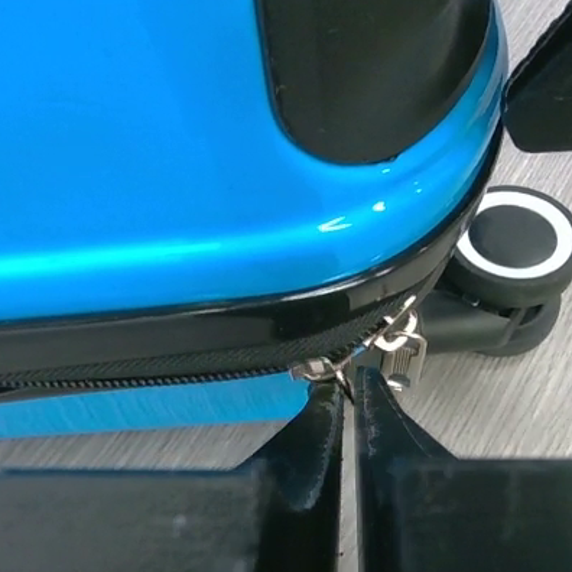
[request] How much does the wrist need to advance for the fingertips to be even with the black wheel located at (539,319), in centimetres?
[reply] Roughly 6.3 cm ahead of the tips.
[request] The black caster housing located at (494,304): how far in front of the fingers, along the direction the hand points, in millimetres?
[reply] Looks like 58 mm.
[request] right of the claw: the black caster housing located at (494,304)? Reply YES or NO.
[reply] YES
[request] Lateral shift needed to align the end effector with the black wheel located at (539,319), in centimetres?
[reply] Looks like 7.3 cm right.
